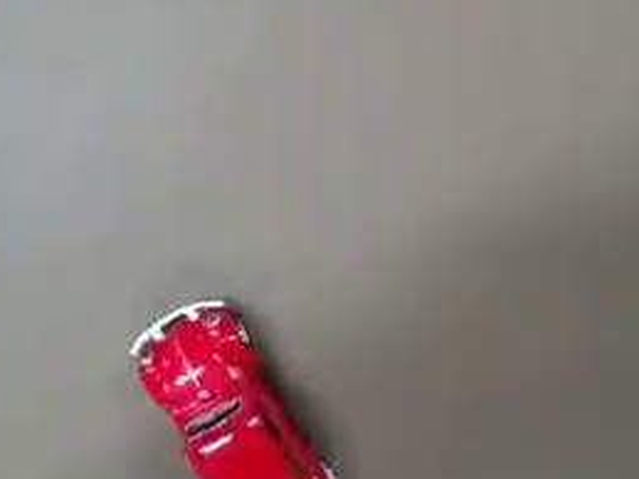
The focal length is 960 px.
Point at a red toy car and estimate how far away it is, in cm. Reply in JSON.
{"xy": [265, 475], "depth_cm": 38.2}
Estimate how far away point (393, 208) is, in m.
0.397
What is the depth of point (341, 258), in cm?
40.0
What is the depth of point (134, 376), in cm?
41.0
